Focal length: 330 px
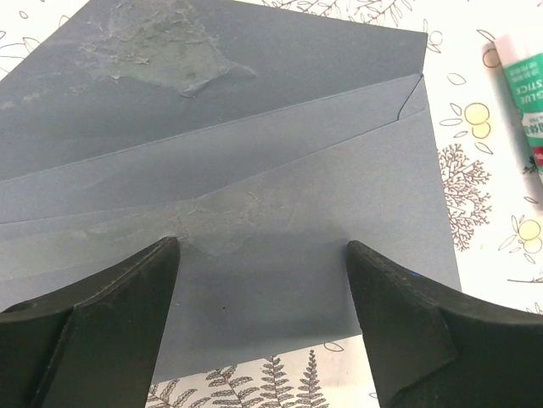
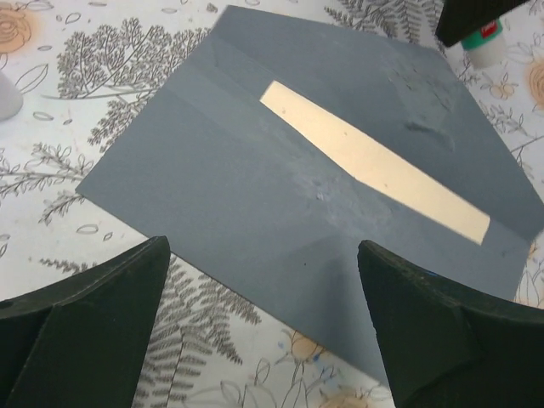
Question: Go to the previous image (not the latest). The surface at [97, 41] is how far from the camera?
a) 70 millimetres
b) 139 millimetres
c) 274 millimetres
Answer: b

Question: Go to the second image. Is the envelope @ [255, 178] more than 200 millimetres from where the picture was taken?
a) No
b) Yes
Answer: a

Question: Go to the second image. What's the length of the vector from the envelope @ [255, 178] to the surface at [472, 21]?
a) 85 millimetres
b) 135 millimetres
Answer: b

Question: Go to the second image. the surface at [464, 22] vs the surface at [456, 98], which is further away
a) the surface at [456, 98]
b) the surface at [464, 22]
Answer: a

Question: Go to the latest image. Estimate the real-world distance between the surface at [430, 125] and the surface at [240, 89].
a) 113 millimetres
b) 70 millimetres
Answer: a

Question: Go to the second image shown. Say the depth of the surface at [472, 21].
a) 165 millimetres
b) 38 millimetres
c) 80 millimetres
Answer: a

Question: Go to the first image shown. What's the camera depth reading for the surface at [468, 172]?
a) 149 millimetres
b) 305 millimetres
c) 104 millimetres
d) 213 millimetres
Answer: a

